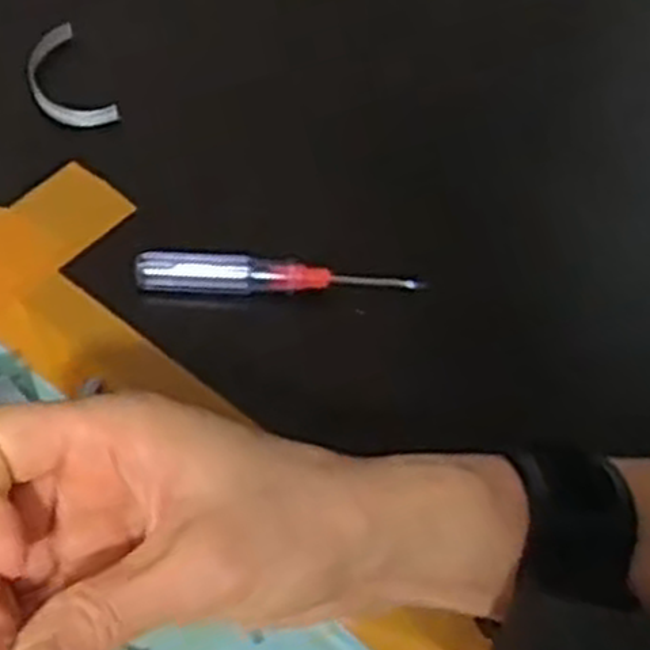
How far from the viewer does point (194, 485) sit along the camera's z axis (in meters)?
0.297

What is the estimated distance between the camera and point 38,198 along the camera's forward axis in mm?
480

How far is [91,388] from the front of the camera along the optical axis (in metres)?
0.430

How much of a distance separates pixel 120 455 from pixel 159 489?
0.047ft

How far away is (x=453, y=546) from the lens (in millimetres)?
336

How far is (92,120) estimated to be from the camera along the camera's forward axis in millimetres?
513

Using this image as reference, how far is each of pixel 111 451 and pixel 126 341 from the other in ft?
0.484

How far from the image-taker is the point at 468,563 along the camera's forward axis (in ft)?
1.104

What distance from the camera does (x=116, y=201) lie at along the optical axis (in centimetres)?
47.9

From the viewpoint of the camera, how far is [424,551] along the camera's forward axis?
334 millimetres

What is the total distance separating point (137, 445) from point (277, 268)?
0.557ft

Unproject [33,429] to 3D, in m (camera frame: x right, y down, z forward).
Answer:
(-0.080, 0.028, 0.291)

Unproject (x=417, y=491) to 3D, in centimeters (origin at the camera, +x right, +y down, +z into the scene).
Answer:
(2.8, 5.1, 33.1)

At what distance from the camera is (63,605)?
0.280 m

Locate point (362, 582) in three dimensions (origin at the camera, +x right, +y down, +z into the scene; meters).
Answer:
(0.011, 0.075, 0.319)
